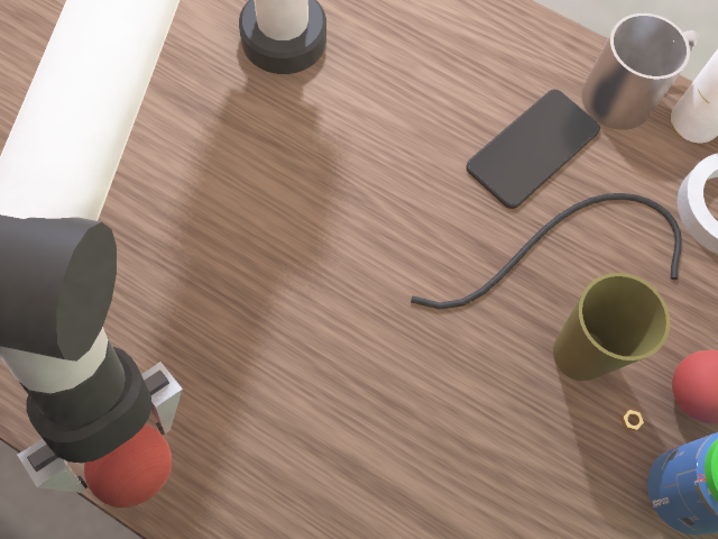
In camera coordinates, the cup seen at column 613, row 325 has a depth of 0.695m.
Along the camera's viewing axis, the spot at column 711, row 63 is 0.733m out.
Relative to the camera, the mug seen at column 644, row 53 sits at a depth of 0.807m.
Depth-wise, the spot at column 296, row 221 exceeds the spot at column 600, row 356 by 0.144m.
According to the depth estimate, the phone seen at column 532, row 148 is 0.794m from the camera.
